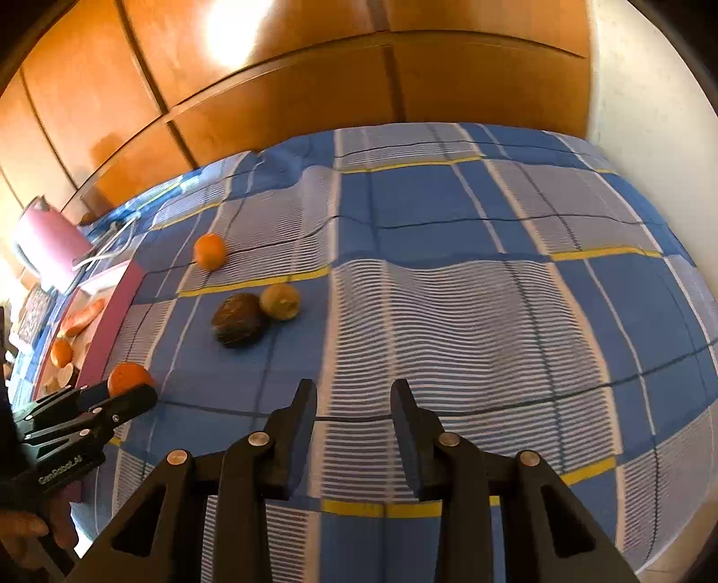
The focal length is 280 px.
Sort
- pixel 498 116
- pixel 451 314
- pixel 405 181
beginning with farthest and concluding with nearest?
pixel 498 116 > pixel 405 181 > pixel 451 314

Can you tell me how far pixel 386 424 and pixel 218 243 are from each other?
8.33 inches

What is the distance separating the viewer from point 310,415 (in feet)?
0.322

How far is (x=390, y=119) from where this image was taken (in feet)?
1.189

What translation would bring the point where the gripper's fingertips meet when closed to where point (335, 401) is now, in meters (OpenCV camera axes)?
(-0.010, 0.011, 0.012)

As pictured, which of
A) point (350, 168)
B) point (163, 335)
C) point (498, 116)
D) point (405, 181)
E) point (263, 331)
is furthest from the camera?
point (498, 116)

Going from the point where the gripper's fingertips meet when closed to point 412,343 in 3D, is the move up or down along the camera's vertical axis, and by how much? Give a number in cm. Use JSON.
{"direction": "up", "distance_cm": 2.0}

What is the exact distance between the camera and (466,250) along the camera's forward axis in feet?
0.619

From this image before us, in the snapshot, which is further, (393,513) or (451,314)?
(451,314)

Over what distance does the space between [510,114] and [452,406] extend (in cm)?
47.9

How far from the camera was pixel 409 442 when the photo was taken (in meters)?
0.081

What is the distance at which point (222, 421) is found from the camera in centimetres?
14.8

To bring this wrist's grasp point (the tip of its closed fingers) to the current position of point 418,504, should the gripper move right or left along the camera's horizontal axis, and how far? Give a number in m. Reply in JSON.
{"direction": "right", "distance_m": 0.028}

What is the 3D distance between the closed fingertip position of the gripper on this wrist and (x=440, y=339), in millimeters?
54

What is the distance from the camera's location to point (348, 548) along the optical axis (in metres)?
0.094

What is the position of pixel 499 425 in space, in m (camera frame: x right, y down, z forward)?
(0.072, 0.056, 0.114)

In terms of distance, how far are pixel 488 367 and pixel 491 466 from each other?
76 millimetres

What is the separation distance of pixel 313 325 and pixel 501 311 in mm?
120

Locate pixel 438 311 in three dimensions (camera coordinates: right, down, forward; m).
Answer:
(0.051, 0.000, 0.160)

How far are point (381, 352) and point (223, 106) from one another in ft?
1.530

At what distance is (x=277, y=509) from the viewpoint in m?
0.112

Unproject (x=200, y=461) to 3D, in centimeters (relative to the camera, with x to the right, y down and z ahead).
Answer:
(-4.8, 4.6, 6.7)

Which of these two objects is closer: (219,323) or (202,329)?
(219,323)

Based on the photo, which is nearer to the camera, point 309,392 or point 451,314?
point 309,392

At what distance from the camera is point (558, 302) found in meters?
0.146

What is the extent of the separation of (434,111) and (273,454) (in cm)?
47.8

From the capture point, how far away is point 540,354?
129 millimetres
